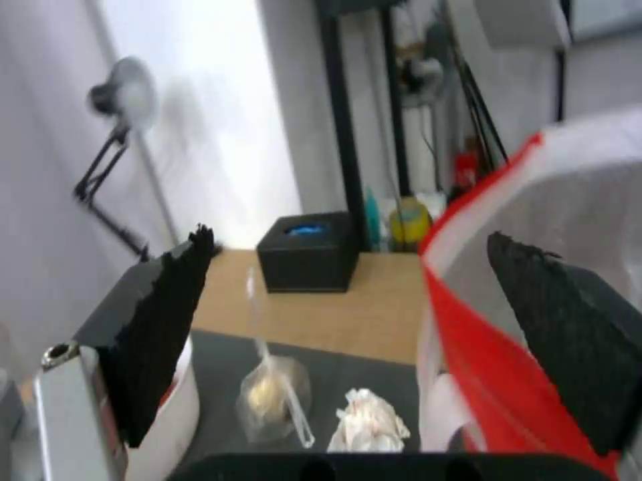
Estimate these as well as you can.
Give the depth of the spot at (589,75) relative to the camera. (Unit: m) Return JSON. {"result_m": 2.616}
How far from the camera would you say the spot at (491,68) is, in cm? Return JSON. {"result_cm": 280.0}
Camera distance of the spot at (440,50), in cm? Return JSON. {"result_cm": 239.9}
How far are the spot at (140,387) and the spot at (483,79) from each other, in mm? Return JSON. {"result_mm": 3324}
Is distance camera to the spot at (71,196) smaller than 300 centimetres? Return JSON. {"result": true}
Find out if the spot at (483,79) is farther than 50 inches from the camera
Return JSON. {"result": true}
